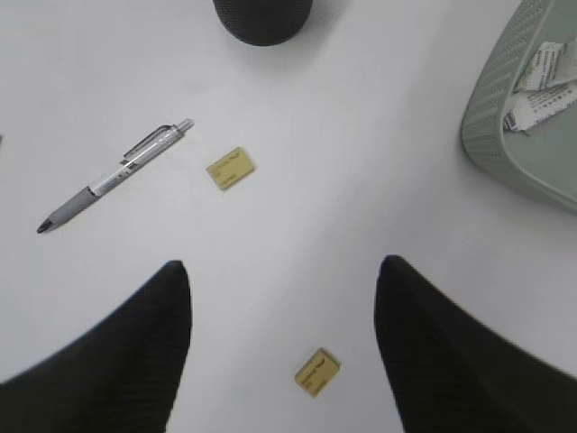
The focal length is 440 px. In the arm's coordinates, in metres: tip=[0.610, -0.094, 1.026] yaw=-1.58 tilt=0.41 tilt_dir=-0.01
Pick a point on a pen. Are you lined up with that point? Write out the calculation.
Pen: at (159, 140)
Going straight down, the gripper lands at: (280, 225)
Error right in the picture ≈ -0.095 m
Error up in the picture ≈ 0.068 m
Picture right, in the arm's axes = (cos(yaw), sin(yaw)) = (cos(-1.58), sin(-1.58)) = (-0.009, -1.000)
Picture up, in the arm's axes = (-sin(yaw), cos(yaw)) = (1.000, -0.009)
Move = error right * picture right + error up * picture up = -0.095 * (-0.009, -1.000) + 0.068 * (1.000, -0.009) = (0.069, 0.094) m
Target = tip + move = (0.610, -0.094) + (0.069, 0.094) = (0.679, 0.000) m
Distance to move = sqrt(0.069^2 + 0.094^2) = 0.117 m
Lined up (within 0.02 m)? 0.117 >= 0.02, so no
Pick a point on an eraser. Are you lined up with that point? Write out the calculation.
Eraser: at (235, 166)
Going straight down, the gripper lands at: (280, 225)
Error right in the picture ≈ -0.034 m
Error up in the picture ≈ 0.048 m
Picture right, in the arm's axes = (cos(yaw), sin(yaw)) = (cos(-1.58), sin(-1.58)) = (-0.009, -1.000)
Picture up, in the arm's axes = (-sin(yaw), cos(yaw)) = (1.000, -0.009)
Move = error right * picture right + error up * picture up = -0.034 * (-0.009, -1.000) + 0.048 * (1.000, -0.009) = (0.048, 0.034) m
Target = tip + move = (0.610, -0.094) + (0.048, 0.034) = (0.658, -0.060) m
Distance to move = sqrt(0.048^2 + 0.034^2) = 0.059 m
Lined up (within 0.02 m)? 0.059 >= 0.02, so no
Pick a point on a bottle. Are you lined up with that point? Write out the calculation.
Bottle: at (261, 23)
Going straight down, the gripper lands at: (280, 225)
Error right in the picture ≈ -0.012 m
Error up in the picture ≈ 0.147 m
Picture right, in the arm's axes = (cos(yaw), sin(yaw)) = (cos(-1.58), sin(-1.58)) = (-0.009, -1.000)
Picture up, in the arm's axes = (-sin(yaw), cos(yaw)) = (1.000, -0.009)
Move = error right * picture right + error up * picture up = -0.012 * (-0.009, -1.000) + 0.147 * (1.000, -0.009) = (0.147, 0.011) m
Target = tip + move = (0.610, -0.094) + (0.147, 0.011) = (0.757, -0.083) m
Distance to move = sqrt(0.147^2 + 0.011^2) = 0.147 m
Lined up (within 0.02 m)? 0.147 >= 0.02, so no
